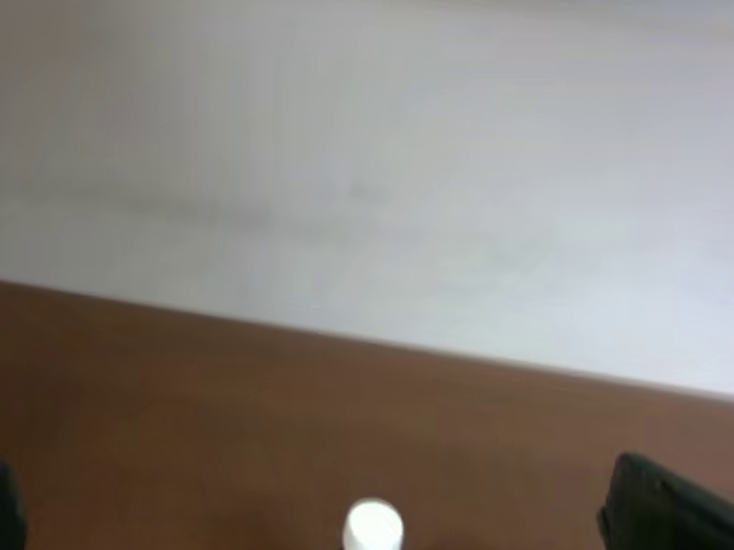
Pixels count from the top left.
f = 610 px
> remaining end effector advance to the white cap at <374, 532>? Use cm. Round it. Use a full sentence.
The along-axis distance from the fingertips to the white cap at <374, 532> works out to 15 centimetres.
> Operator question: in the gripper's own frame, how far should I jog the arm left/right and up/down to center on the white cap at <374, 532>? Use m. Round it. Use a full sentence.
In the tool frame, pointing the fingers straight at the white cap at <374, 532> calls for a shift of 0.03 metres to the right and 0.19 metres down.
